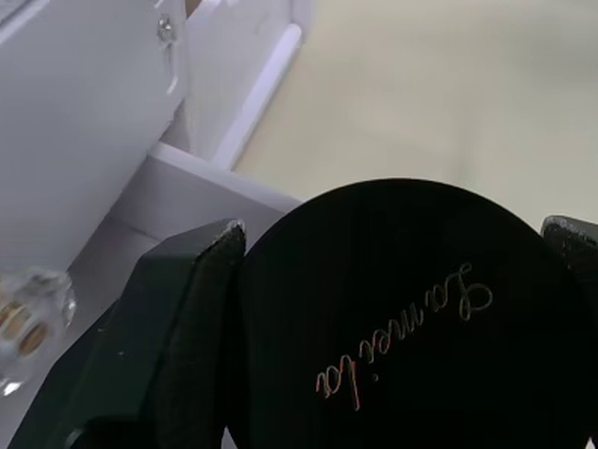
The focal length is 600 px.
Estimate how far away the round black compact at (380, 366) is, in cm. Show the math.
Real span ≈ 4.7 cm
Edges: (234, 366), (594, 366)
Span in pixels = 594 - 234 = 360 px
Depth = focal length · real span / span in pixels = 600 · 4.7 / 360 = 7.8 cm
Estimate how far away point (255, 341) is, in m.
0.080
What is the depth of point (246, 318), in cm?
8.2
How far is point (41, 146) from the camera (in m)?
0.093
